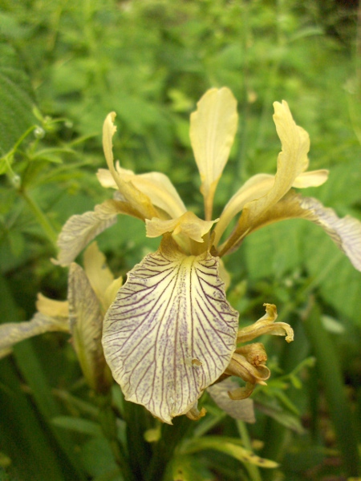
Width across the green stem seen at (40, 217), please. -> 2 millimetres.
How far is it from the green stem seen at (40, 217) over to the green leaf seen at (228, 450)? -> 69 millimetres.
